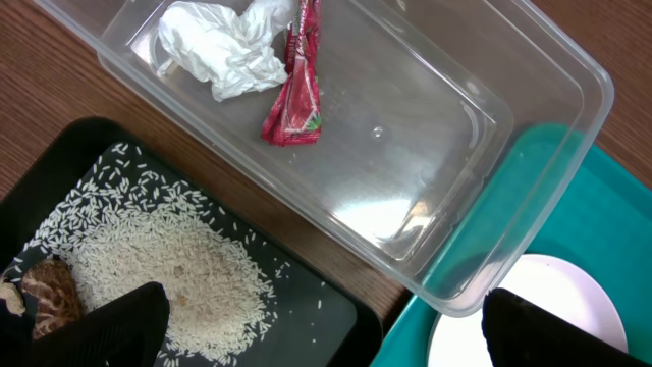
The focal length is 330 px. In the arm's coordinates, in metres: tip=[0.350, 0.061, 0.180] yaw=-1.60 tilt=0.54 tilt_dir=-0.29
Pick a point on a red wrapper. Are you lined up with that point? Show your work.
Red wrapper: pixel (292, 121)
Where the gripper would land: (292, 239)
Gap right in the image ≈ -0.003 m
Gap up in the image ≈ 0.093 m
Image right, in the arm's axes = (cos(yaw), sin(yaw)) = (cos(-1.60), sin(-1.60)) = (-0.029, -1.000)
Image up, in the arm's axes = (-sin(yaw), cos(yaw)) = (1.000, -0.029)
Move = gap right * image right + gap up * image up = -0.003 * (-0.029, -1.000) + 0.093 * (1.000, -0.029) = (0.093, 0.000) m
Goal = tip + move = (0.350, 0.061) + (0.093, 0.000) = (0.443, 0.061) m
Length of the move = sqrt(0.093^2 + 0.000^2) = 0.093 m
Lined up (within 0.02 m)? 0.093 >= 0.02, so no
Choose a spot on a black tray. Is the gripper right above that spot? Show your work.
Black tray: pixel (85, 142)
Where the gripper would land: (292, 239)
Gap right in the image ≈ -0.154 m
Gap up in the image ≈ 0.073 m
Image right, in the arm's axes = (cos(yaw), sin(yaw)) = (cos(-1.60), sin(-1.60)) = (-0.029, -1.000)
Image up, in the arm's axes = (-sin(yaw), cos(yaw)) = (1.000, -0.029)
Move = gap right * image right + gap up * image up = -0.154 * (-0.029, -1.000) + 0.073 * (1.000, -0.029) = (0.077, 0.152) m
Goal = tip + move = (0.350, 0.061) + (0.077, 0.152) = (0.427, 0.213) m
Length of the move = sqrt(0.077^2 + 0.152^2) = 0.170 m
Lined up (within 0.02 m)? 0.170 >= 0.02, so no
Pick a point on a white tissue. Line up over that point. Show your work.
White tissue: pixel (216, 42)
Where the gripper would land: (292, 239)
Gap right in the image ≈ -0.057 m
Gap up in the image ≈ 0.136 m
Image right, in the arm's axes = (cos(yaw), sin(yaw)) = (cos(-1.60), sin(-1.60)) = (-0.029, -1.000)
Image up, in the arm's axes = (-sin(yaw), cos(yaw)) = (1.000, -0.029)
Move = gap right * image right + gap up * image up = -0.057 * (-0.029, -1.000) + 0.136 * (1.000, -0.029) = (0.138, 0.053) m
Goal = tip + move = (0.350, 0.061) + (0.138, 0.053) = (0.488, 0.114) m
Length of the move = sqrt(0.138^2 + 0.053^2) = 0.148 m
Lined up before moving (within 0.02 m)? 0.148 >= 0.02, so no
